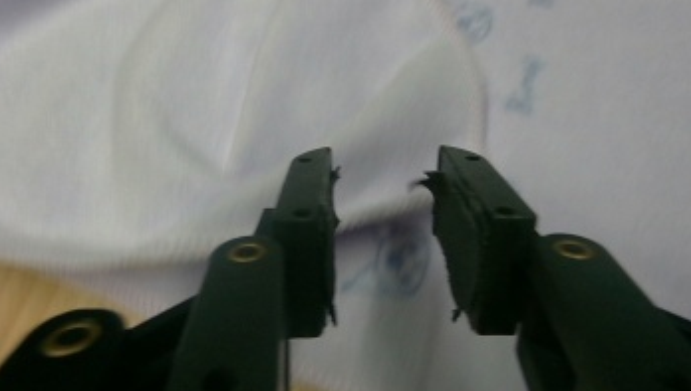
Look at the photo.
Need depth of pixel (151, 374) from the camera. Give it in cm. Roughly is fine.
Approximately 7 cm.
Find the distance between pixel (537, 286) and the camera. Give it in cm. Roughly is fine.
Approximately 7 cm.
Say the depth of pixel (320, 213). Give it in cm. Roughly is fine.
Approximately 9 cm.
